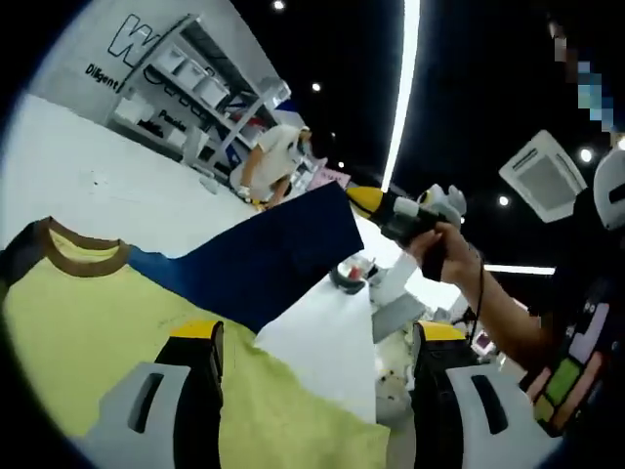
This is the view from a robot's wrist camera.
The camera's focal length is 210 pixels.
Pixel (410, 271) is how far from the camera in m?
5.21
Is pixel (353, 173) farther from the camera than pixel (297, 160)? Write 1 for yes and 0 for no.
1
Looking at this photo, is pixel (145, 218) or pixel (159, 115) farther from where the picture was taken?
pixel (159, 115)
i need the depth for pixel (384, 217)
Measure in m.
0.27
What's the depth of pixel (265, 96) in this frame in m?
2.24
